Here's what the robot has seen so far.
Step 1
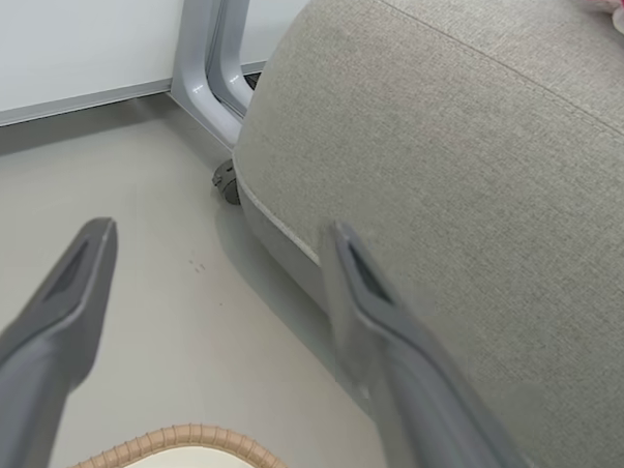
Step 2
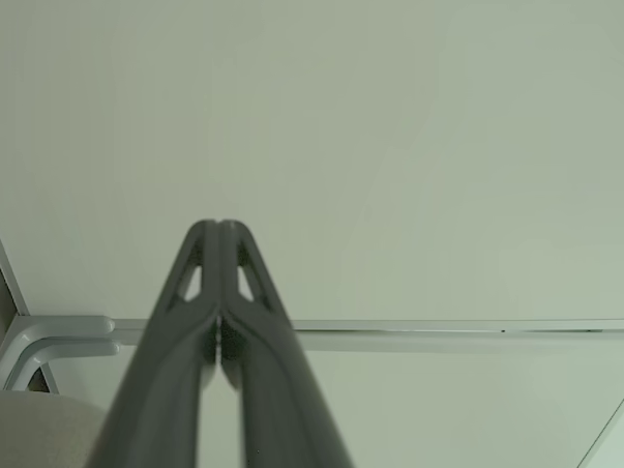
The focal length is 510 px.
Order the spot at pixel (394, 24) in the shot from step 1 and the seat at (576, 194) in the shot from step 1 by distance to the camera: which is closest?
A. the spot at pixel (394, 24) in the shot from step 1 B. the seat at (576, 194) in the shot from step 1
B.
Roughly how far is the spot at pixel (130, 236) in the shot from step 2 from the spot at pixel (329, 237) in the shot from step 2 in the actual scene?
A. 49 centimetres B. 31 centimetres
B.
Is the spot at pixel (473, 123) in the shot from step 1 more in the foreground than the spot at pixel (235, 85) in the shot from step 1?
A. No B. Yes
B.
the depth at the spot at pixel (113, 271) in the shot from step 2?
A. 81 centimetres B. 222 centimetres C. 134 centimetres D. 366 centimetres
A.
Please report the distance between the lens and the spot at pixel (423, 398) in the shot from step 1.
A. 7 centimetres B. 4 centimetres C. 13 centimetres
A.
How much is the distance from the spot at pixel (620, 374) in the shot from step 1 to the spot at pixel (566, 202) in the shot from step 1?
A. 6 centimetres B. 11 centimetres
B.
